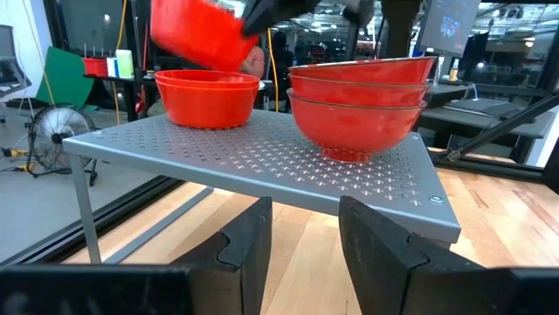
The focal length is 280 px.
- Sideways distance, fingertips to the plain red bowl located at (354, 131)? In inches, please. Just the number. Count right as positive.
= +1.8
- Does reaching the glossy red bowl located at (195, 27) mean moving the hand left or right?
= left
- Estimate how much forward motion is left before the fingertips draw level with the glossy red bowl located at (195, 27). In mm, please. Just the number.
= 224
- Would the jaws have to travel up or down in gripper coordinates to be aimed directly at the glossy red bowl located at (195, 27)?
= up
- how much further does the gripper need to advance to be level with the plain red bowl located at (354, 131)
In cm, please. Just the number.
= 11.6
